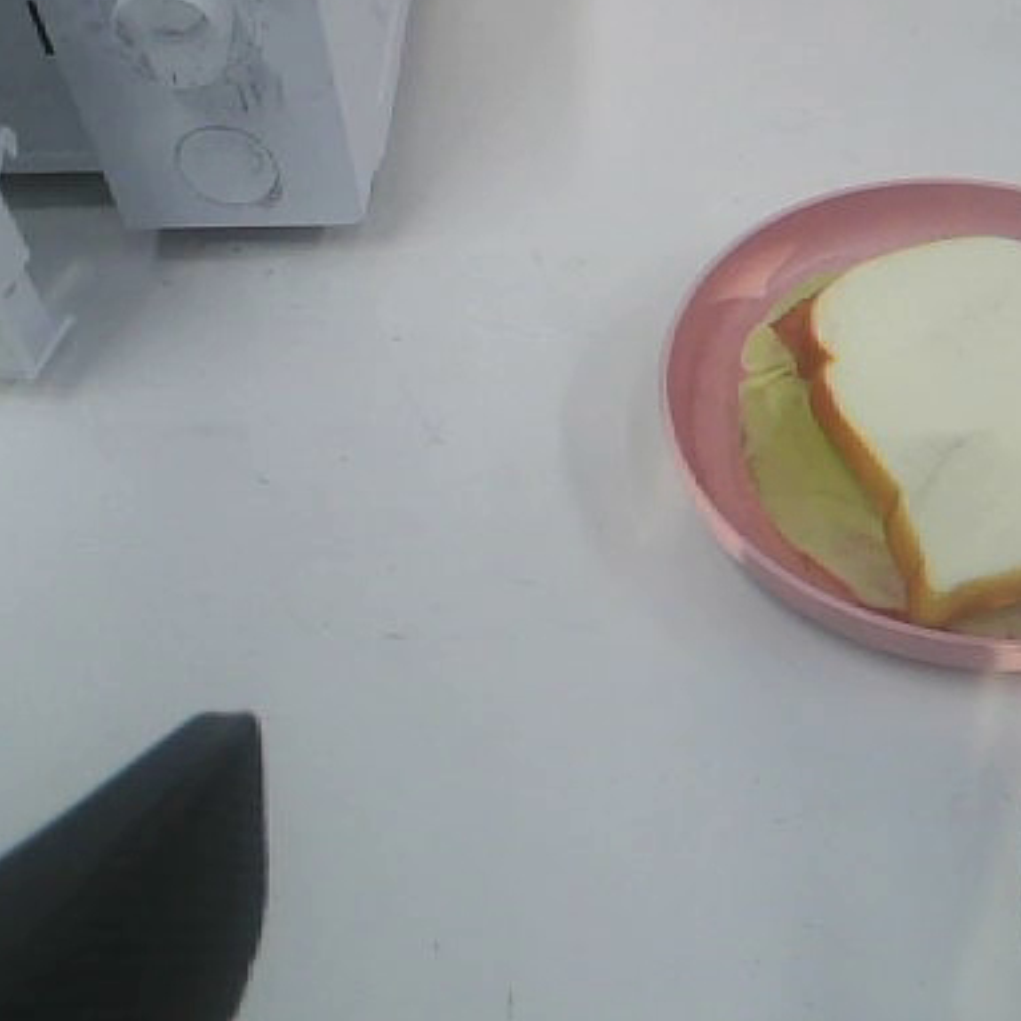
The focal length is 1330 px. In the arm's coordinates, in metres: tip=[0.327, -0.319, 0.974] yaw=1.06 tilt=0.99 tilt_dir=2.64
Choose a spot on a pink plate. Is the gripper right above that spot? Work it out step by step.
Pink plate: at (718, 299)
Spot straight below the gripper: below the image
Error right in the image ≈ 0.028 m
Error up in the image ≈ 0.287 m
Image right, in the arm's axes = (cos(yaw), sin(yaw)) = (cos(1.06), sin(1.06)) = (0.489, 0.872)
Image up, in the arm's axes = (-sin(yaw), cos(yaw)) = (-0.872, 0.489)
Move = error right × image right + error up × image up = 0.028 × (0.489, 0.872) + 0.287 × (-0.872, 0.489) = (-0.237, 0.165) m
Target = tip + move = (0.327, -0.319) + (-0.237, 0.165) = (0.090, -0.154) m
Length of the move = √((-0.237)² + 0.165²) = 0.289 m
Lined up (within 0.02 m)? 0.289 ≥ 0.02, so no
